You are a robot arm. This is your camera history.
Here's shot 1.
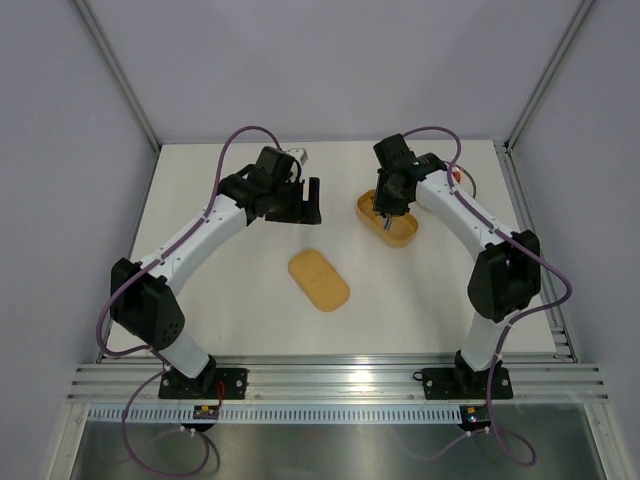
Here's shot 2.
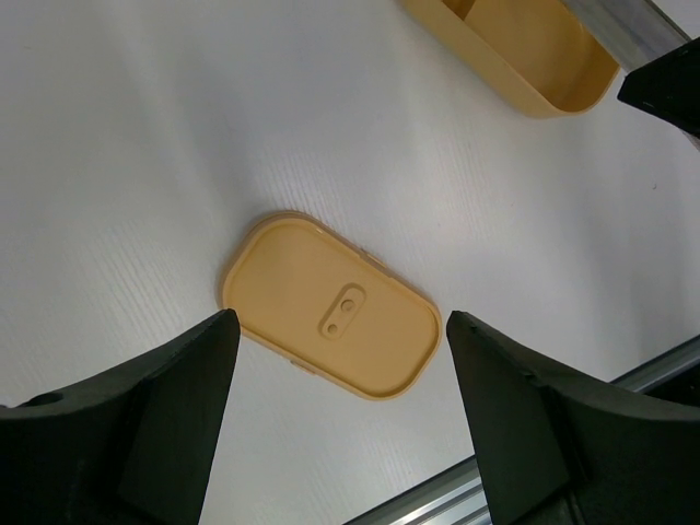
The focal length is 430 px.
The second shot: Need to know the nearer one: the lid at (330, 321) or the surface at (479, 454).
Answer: The surface at (479, 454).
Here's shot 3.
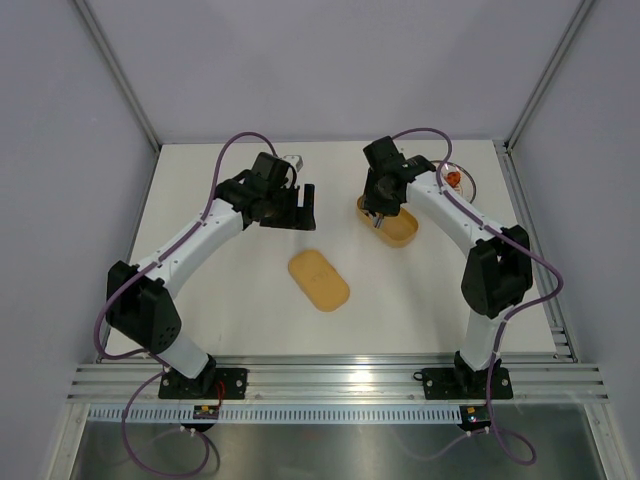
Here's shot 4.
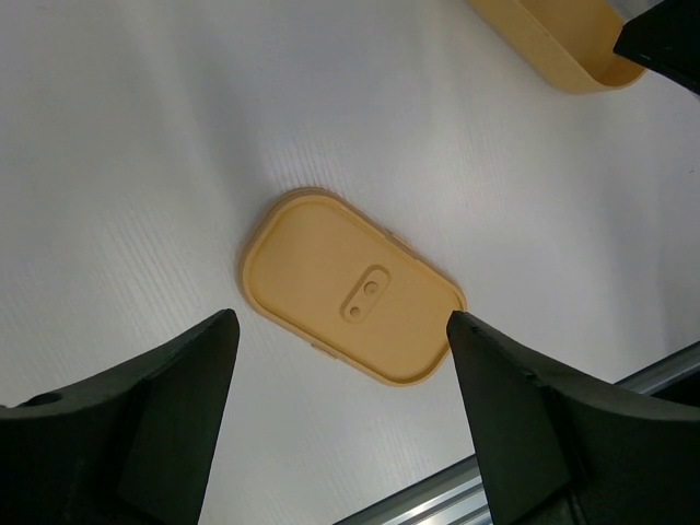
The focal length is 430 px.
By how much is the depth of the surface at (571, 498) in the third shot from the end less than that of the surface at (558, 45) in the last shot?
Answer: 20.4 centimeters.
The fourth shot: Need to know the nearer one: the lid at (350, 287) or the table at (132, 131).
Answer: The table.
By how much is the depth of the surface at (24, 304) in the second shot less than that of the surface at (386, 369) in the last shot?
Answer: 7.0 centimeters.
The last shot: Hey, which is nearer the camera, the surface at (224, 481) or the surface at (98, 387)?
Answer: The surface at (98, 387).
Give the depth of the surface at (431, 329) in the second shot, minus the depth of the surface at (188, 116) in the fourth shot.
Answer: 9.6 centimeters.
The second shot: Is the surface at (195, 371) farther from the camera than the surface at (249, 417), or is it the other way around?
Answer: The surface at (249, 417).
